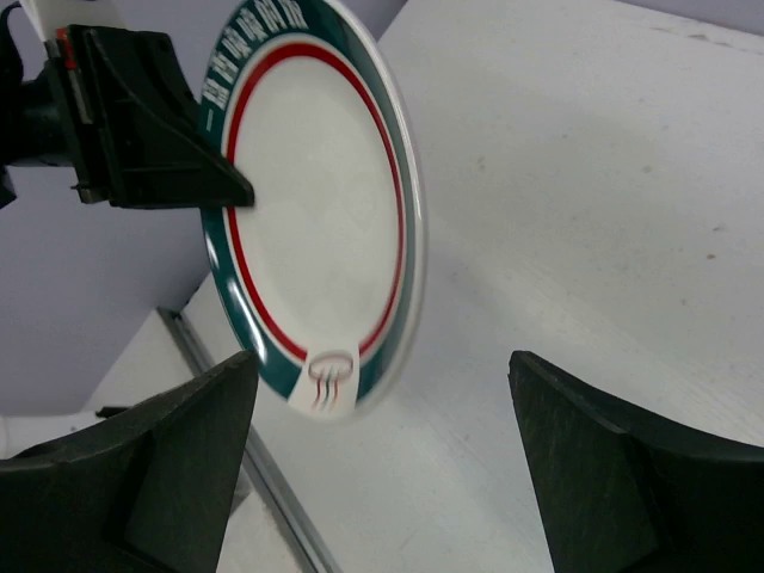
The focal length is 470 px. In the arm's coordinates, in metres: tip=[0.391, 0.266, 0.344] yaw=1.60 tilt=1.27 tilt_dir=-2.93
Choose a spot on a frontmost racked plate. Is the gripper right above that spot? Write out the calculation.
Frontmost racked plate: pixel (319, 267)
Where the gripper would land: (579, 434)
Error right in the image ≈ -0.060 m
Error up in the image ≈ 0.063 m
Image right, in the arm's axes = (cos(yaw), sin(yaw)) = (cos(1.60), sin(1.60)) = (-0.029, 1.000)
Image up, in the arm's axes = (-sin(yaw), cos(yaw)) = (-1.000, -0.029)
Move = error right × image right + error up × image up = -0.060 × (-0.029, 1.000) + 0.063 × (-1.000, -0.029) = (-0.061, -0.062) m
New position = tip + move = (0.391, 0.266) + (-0.061, -0.062) = (0.330, 0.204) m
Length of the move = √((-0.061)² + (-0.062)²) = 0.087 m
Lined up (within 0.02 m)? 0.087 ≥ 0.02, so no
